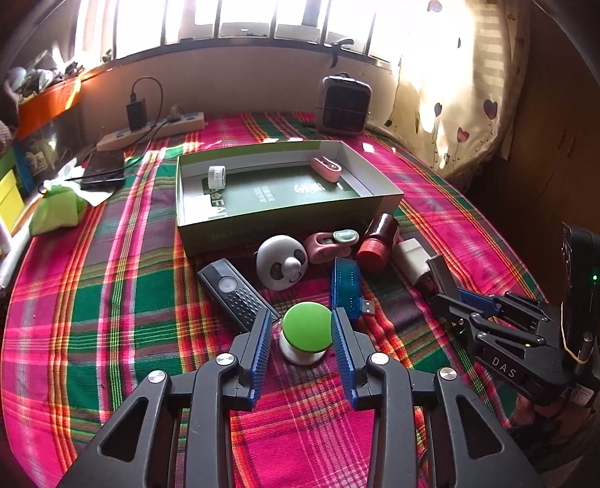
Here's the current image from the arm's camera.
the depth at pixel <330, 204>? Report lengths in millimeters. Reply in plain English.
The distance from the camera to pixel <330, 204> is 212 millimeters.
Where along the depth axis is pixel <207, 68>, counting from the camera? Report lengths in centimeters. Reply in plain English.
Pixel <207, 68> appears at a camera distance of 39.9 centimeters.
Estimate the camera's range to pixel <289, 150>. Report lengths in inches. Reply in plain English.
The camera sees pixel <289, 150> at a depth of 12.1 inches.
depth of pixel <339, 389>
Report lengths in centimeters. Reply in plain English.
The depth of pixel <339, 389> is 13.5 centimeters.
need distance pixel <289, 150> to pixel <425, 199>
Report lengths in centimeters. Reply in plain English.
Pixel <425, 199> lies at a distance from pixel <289, 150> of about 22.4 centimeters.
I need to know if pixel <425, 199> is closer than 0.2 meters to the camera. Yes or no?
No.
